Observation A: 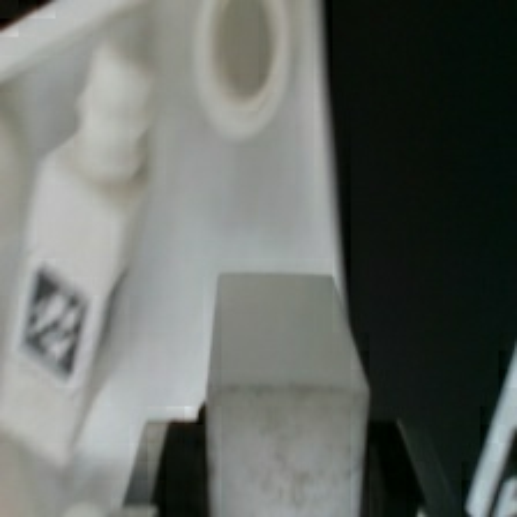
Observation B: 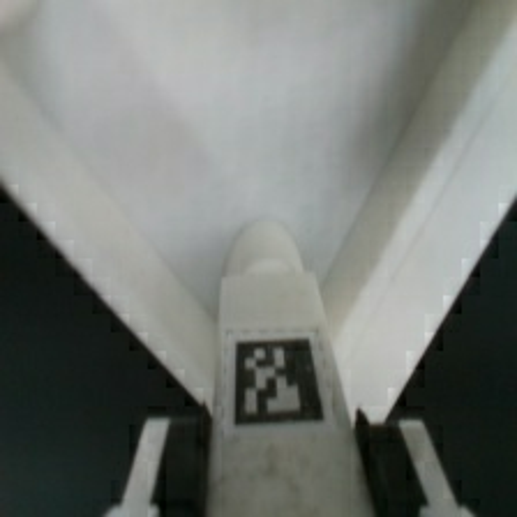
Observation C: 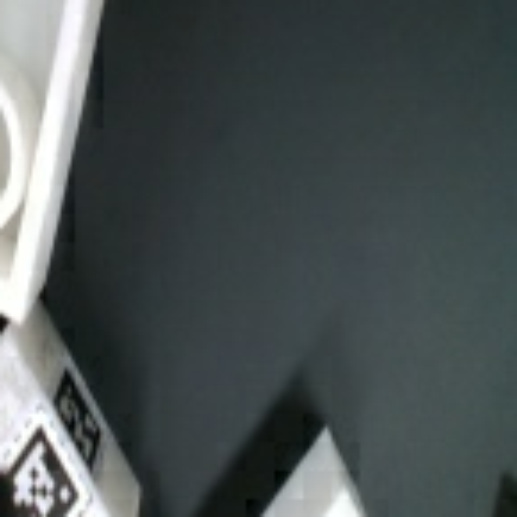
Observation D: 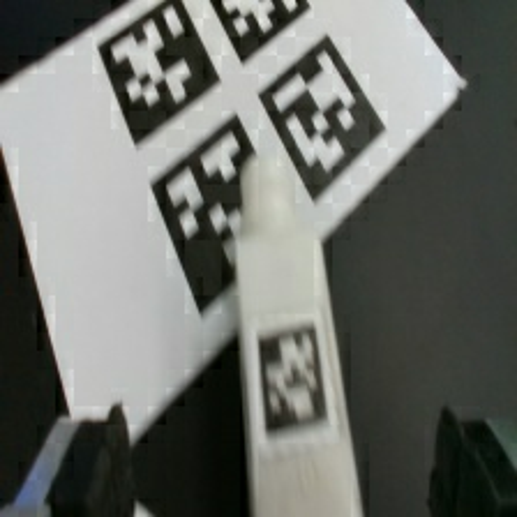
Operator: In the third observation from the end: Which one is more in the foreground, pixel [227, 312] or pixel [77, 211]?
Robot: pixel [227, 312]
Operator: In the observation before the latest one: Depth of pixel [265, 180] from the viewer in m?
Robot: 0.216
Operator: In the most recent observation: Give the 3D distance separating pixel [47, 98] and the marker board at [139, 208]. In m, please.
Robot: 0.063
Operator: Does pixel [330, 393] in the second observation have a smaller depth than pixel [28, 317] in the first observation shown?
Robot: Yes.
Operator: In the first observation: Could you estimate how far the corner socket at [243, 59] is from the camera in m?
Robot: 0.156
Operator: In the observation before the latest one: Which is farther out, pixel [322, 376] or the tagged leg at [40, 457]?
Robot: pixel [322, 376]
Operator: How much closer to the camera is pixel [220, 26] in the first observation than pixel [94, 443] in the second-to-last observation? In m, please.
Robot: 0.054
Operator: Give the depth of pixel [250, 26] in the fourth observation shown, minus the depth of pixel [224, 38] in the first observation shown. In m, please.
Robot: 0.049
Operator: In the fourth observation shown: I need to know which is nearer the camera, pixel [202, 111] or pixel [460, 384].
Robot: pixel [460, 384]
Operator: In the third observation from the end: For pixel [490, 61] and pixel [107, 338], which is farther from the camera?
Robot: pixel [107, 338]
